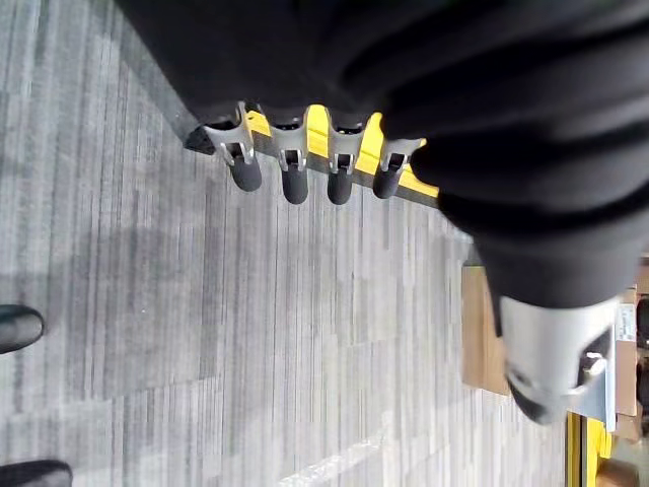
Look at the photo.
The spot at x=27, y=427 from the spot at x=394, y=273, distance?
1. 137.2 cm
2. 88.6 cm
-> 2.
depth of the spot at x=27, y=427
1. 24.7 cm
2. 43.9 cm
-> 2.
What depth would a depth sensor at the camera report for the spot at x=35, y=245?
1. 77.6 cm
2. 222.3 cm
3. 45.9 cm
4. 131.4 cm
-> 3.
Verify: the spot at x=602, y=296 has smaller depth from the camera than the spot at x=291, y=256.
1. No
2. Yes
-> 2.
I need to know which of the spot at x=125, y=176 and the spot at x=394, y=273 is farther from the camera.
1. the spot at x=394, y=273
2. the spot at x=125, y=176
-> 1.
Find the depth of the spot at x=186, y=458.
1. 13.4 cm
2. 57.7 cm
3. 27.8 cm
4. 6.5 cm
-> 2.
